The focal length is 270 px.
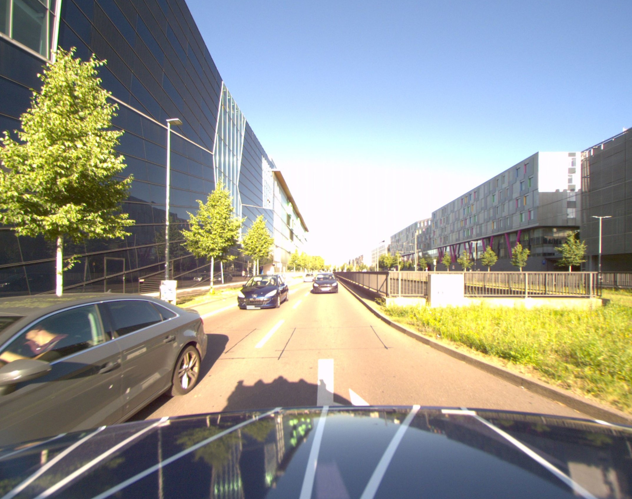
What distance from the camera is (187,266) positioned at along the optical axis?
22665 millimetres

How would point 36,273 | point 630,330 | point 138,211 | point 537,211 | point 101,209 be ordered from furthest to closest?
1. point 537,211
2. point 138,211
3. point 36,273
4. point 101,209
5. point 630,330

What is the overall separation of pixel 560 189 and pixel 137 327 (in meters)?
79.2

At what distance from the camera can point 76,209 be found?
8.12 meters

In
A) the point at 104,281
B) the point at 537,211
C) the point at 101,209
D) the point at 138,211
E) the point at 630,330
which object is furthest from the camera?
the point at 537,211

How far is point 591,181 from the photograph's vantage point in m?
45.7

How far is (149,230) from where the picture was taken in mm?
18231

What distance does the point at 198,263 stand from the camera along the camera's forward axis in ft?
80.5

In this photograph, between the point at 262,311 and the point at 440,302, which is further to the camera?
the point at 262,311

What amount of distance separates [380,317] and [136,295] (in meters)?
15.5

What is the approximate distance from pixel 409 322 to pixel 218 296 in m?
13.5

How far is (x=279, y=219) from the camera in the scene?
63.9 meters

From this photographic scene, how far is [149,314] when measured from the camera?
10.7ft

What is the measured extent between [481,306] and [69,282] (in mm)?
17340

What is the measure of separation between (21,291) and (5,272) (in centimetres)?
88

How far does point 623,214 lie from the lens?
40206mm

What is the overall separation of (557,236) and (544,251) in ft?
15.1

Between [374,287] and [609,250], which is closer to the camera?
[374,287]

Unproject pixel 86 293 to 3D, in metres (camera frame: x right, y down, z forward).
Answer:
(-11.08, 2.17, 13.30)

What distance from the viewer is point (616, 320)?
23.8 feet

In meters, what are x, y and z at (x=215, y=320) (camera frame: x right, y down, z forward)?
(-3.65, 2.61, 9.74)

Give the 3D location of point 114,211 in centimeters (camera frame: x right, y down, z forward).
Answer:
(-619, -113, 866)

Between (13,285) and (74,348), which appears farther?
(13,285)
